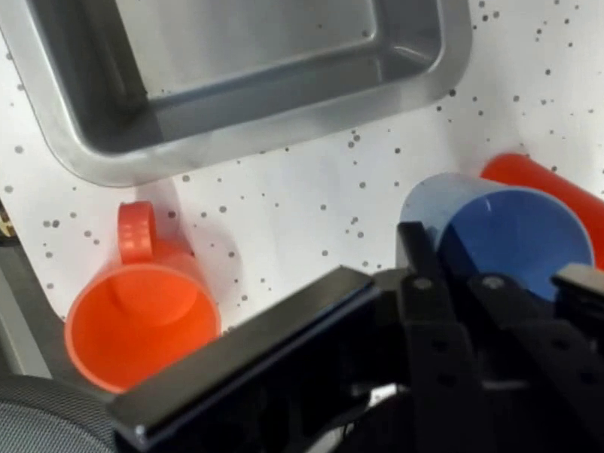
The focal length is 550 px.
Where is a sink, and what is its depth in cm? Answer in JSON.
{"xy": [257, 10], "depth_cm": 28.7}
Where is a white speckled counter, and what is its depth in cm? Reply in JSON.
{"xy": [581, 86], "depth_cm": 26.2}
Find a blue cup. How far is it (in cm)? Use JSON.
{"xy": [520, 236], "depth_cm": 19.1}
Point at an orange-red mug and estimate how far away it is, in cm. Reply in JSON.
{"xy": [144, 319], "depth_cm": 24.8}
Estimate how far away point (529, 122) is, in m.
0.263
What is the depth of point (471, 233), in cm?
19.5
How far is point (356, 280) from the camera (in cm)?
12.6
